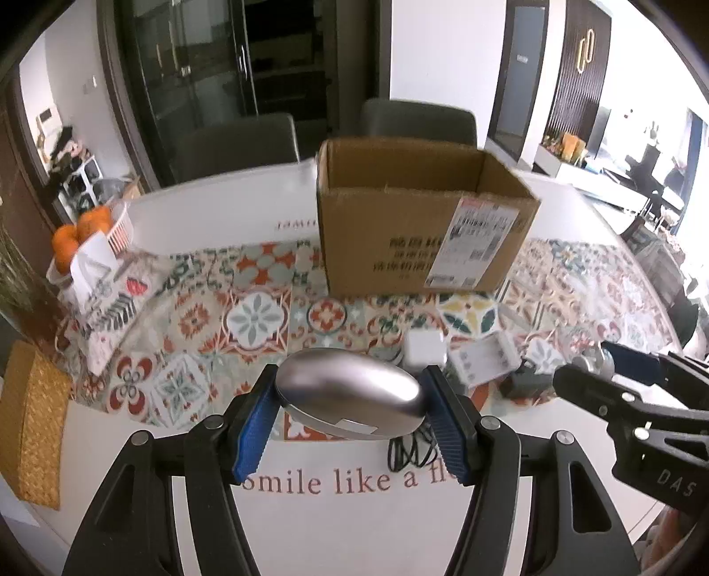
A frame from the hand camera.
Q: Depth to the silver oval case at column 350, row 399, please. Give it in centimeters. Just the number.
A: 9.2
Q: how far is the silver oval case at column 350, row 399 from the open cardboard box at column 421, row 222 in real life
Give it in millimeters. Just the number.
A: 205
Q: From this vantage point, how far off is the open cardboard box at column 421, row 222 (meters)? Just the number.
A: 0.250
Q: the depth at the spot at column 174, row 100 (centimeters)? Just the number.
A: 100.6
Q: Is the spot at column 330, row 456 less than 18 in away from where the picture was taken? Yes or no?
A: yes
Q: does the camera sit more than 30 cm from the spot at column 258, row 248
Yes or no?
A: yes
